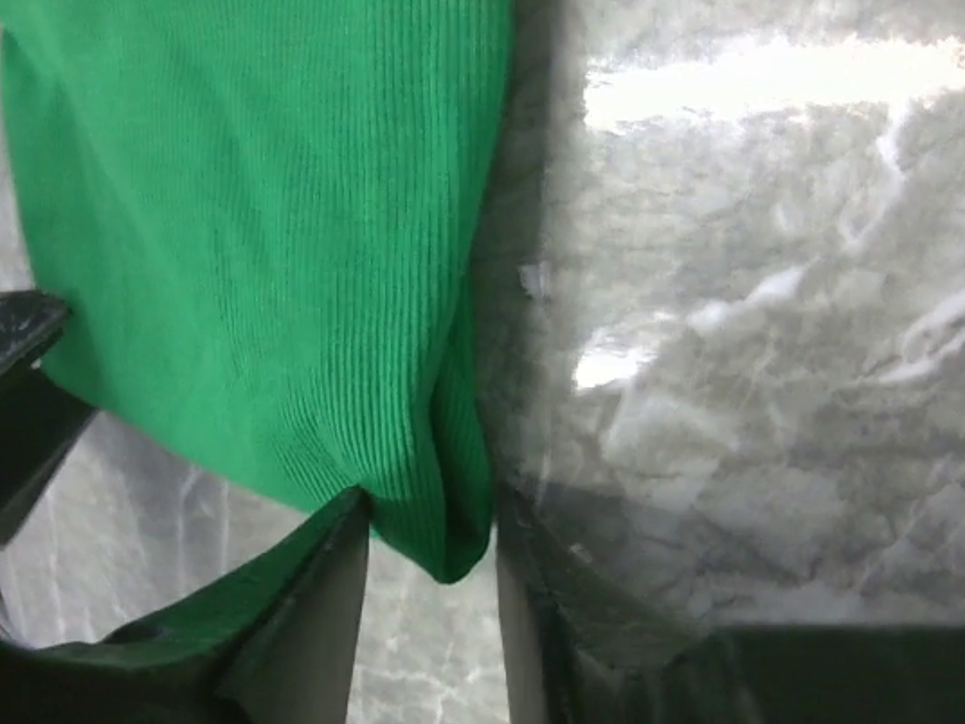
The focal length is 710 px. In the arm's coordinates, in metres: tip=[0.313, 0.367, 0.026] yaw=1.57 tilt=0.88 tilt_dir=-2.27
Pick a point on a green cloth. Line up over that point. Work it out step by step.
Green cloth: at (251, 170)
Spot straight below the gripper: (429, 507)
Offset right in the image ~ -0.043 m
Offset up in the image ~ 0.067 m
Image right, in the arm's axes = (cos(yaw), sin(yaw)) = (cos(1.57), sin(1.57)) = (0.001, 1.000)
Image up, in the arm's axes = (-sin(yaw), cos(yaw)) = (-1.000, 0.001)
Move = offset right * image right + offset up * image up = -0.043 * (0.001, 1.000) + 0.067 * (-1.000, 0.001) = (-0.067, -0.043) m
Target = tip + move = (0.313, 0.367) + (-0.067, -0.043) = (0.246, 0.324) m
Distance to move = sqrt((-0.067)**2 + (-0.043)**2) = 0.080 m
Lined up before moving (within 0.02 m)? 0.080 >= 0.02, so no
